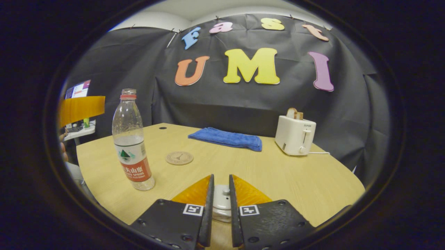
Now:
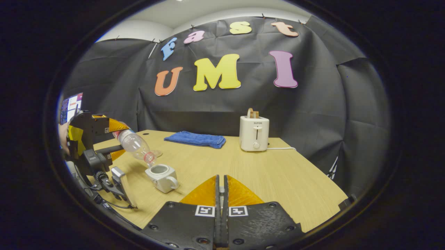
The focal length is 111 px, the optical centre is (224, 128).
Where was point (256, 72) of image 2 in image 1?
[296, 70]
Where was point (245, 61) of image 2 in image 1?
[283, 57]
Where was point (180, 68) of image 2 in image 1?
[206, 57]
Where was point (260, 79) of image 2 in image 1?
[299, 78]
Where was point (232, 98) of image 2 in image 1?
[269, 95]
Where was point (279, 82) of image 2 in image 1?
[318, 84]
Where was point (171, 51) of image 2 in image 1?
[195, 40]
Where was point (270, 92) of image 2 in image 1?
[309, 93]
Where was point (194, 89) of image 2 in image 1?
[225, 80]
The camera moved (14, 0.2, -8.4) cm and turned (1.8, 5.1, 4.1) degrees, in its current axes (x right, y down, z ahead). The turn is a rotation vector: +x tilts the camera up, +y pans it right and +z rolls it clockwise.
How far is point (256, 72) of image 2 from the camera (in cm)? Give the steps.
Match in image 1: (296, 70)
Lens distortion: too large to triangulate
Depth ≈ 57.7 cm
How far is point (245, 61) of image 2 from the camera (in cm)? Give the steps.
Match in image 1: (283, 57)
Lens distortion: too large to triangulate
Depth ≈ 59.1 cm
